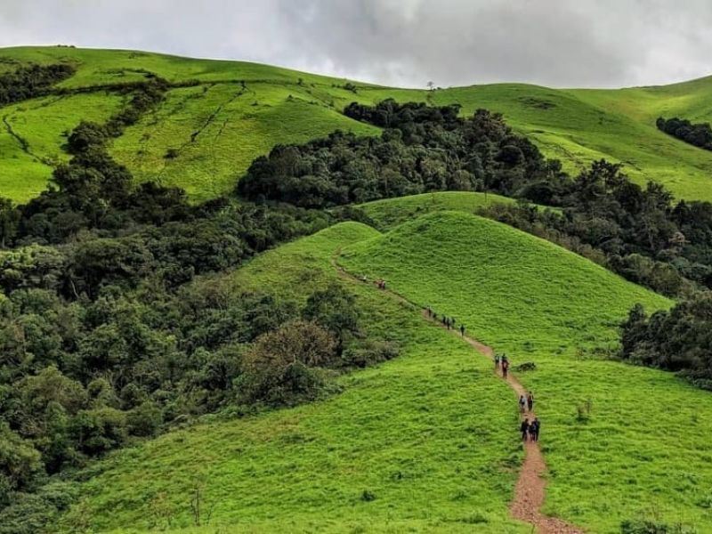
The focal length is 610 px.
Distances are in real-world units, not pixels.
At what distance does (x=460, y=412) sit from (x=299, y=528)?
14.8 meters

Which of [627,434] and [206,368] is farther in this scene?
[206,368]

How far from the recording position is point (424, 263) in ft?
242

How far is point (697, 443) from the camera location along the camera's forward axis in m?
29.3

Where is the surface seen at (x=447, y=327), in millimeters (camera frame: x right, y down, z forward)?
(8647, 5773, 57277)

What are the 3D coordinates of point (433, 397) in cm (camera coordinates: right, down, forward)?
(514, 859, 3991)

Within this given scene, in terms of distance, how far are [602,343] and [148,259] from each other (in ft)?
176

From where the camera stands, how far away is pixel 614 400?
118 ft

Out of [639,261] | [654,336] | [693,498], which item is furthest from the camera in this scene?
[639,261]

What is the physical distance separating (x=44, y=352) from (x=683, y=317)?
5485 cm

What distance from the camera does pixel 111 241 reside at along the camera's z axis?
255ft

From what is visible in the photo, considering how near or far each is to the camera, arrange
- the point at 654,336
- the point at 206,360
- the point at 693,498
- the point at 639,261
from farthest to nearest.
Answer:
the point at 639,261 > the point at 206,360 > the point at 654,336 > the point at 693,498

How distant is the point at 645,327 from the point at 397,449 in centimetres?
2627

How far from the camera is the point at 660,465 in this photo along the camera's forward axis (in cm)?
2723

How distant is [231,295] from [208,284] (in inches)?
156

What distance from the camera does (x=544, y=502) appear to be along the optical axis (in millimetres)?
25332

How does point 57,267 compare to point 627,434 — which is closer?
point 627,434

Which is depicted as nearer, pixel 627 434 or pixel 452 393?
pixel 627 434

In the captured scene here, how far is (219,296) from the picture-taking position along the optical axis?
68.5m

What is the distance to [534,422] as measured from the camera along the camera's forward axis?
104 feet

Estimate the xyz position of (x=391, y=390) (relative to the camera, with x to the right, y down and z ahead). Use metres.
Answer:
(2.49, 8.68, 42.83)

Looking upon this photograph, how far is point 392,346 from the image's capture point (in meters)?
54.5

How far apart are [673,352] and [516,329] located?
14.9 metres
